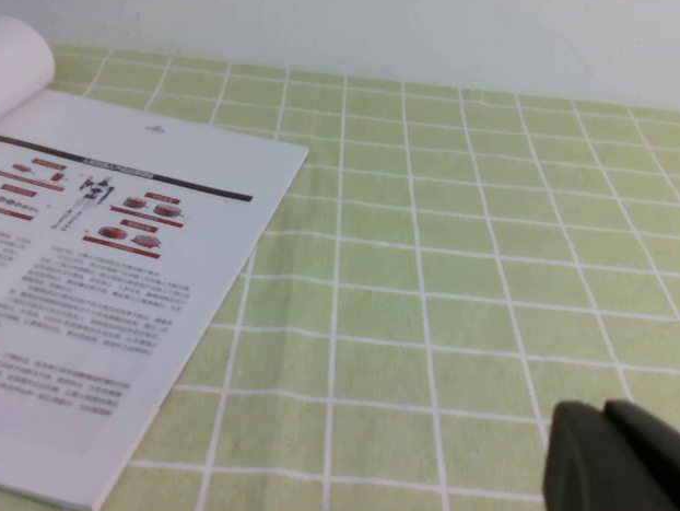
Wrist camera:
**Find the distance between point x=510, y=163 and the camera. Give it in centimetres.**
49.0 centimeters

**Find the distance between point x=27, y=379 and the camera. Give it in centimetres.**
28.8 centimeters

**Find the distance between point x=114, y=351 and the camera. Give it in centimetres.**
30.6 centimeters

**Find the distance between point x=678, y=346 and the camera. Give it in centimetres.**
35.7 centimeters

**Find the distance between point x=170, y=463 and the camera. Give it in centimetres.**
26.5 centimeters

